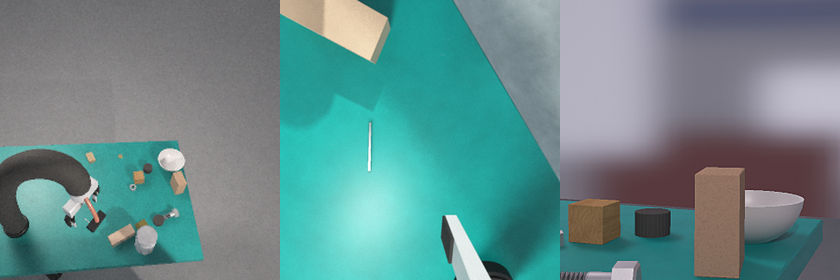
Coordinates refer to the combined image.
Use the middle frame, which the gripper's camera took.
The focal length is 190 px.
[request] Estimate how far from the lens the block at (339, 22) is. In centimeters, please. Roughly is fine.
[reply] It's about 15 centimeters away.
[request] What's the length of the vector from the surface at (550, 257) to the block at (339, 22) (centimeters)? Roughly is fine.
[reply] roughly 41 centimeters
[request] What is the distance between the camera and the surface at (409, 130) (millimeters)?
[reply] Its depth is about 221 millimeters.
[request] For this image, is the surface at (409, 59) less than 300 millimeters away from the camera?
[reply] yep
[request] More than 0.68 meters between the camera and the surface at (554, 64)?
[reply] nope
